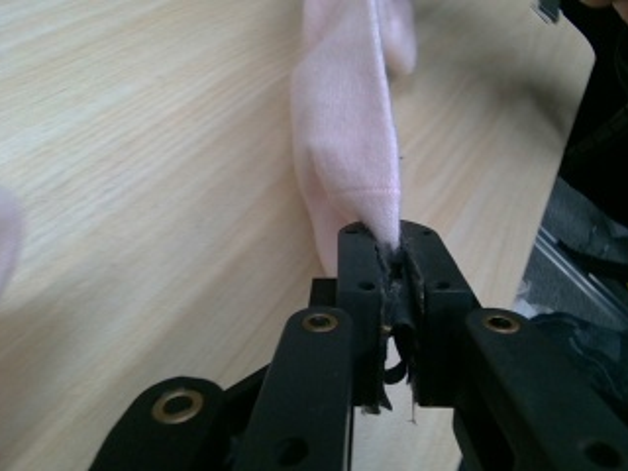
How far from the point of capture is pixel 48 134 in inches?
5.26

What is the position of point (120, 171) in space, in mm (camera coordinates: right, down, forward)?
(-60, -20, 137)

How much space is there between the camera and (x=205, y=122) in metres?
0.16

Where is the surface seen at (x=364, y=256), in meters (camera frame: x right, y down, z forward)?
(0.011, 0.004, 0.089)

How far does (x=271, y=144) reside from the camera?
165mm

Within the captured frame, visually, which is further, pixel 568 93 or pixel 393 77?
pixel 568 93

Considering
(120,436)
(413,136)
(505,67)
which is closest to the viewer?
(120,436)

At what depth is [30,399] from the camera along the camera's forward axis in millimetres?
104

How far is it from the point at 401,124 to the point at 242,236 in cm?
10.2

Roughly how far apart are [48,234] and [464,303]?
0.11 meters

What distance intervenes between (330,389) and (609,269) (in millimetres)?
1469

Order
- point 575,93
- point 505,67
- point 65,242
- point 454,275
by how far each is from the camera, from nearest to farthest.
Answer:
point 454,275, point 65,242, point 505,67, point 575,93

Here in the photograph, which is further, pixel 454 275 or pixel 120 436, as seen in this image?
pixel 454 275

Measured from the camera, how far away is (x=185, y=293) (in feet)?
0.42

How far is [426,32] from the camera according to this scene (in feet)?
0.82

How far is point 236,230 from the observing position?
144 millimetres

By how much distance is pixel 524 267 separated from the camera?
193 millimetres

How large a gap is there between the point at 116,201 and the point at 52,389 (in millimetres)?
54

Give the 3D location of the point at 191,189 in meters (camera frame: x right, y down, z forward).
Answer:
(-0.040, -0.015, 0.144)

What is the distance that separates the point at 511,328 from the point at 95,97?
0.470 feet

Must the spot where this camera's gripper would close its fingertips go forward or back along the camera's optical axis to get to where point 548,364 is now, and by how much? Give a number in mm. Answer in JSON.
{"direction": "back", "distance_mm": 55}

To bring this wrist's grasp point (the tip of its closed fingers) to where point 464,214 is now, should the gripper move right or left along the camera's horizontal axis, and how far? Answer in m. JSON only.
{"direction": "right", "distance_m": 0.051}

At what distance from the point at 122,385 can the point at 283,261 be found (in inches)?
2.31

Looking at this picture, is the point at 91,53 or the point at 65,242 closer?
the point at 65,242

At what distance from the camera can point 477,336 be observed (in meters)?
0.06

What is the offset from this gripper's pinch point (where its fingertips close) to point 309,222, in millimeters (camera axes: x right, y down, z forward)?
(-20, -12, 44)

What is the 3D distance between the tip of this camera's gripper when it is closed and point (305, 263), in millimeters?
42
